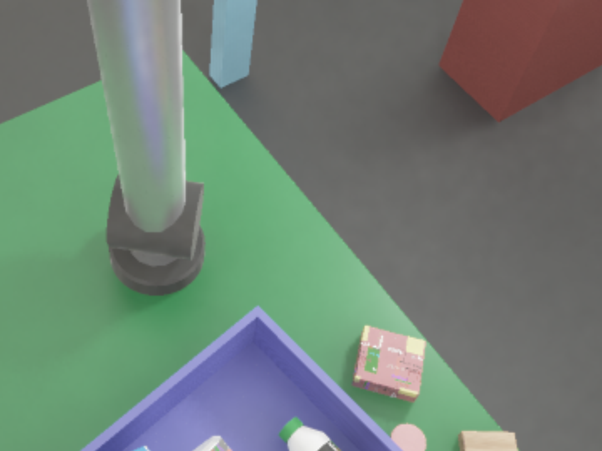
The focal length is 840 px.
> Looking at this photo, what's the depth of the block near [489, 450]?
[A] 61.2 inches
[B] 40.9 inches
[B] 40.9 inches
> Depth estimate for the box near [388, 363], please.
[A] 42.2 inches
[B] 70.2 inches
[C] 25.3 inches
[A] 42.2 inches
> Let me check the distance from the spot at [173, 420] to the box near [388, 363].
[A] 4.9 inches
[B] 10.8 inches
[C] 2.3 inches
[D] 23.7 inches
[B] 10.8 inches
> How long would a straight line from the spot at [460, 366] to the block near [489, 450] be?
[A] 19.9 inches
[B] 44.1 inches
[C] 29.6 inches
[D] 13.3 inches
[B] 44.1 inches
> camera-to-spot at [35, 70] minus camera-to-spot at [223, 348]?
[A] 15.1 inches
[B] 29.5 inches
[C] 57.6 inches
[C] 57.6 inches
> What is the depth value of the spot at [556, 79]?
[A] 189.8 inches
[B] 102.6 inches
[B] 102.6 inches
